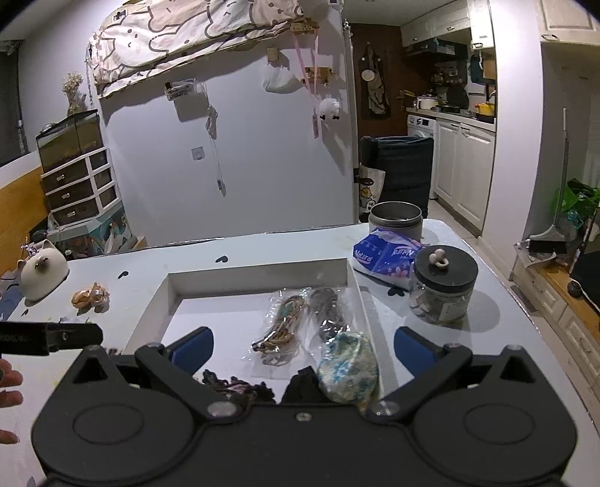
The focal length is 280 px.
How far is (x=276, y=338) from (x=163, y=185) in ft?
3.66

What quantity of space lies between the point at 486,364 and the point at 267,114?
3.792 feet

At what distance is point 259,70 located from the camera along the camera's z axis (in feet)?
3.00

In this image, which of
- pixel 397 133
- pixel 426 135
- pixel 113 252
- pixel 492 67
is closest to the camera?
pixel 113 252

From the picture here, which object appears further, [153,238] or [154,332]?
[153,238]

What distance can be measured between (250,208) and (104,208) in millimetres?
702

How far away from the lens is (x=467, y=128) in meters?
1.67

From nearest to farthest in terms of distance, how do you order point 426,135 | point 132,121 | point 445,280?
1. point 445,280
2. point 132,121
3. point 426,135

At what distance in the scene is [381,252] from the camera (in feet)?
1.52

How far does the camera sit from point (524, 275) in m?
1.29

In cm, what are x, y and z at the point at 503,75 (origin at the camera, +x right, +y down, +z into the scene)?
(118.9, -110.8, 106.8)

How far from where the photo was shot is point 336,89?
3.167ft

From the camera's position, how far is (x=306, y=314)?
0.41 metres

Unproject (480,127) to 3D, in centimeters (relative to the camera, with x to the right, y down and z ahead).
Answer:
(123.4, -93.2, 151.1)

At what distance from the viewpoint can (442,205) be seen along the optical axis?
7.938 feet

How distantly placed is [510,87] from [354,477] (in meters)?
1.88

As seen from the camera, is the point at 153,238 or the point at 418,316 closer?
the point at 418,316

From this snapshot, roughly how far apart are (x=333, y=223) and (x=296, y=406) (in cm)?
126.1

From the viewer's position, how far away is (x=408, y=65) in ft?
8.16

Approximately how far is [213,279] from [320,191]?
86.1cm

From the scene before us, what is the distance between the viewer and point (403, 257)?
425 mm

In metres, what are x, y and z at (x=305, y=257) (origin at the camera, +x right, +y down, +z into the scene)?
(0.001, -0.005, 0.550)

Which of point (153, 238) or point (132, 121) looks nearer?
point (132, 121)
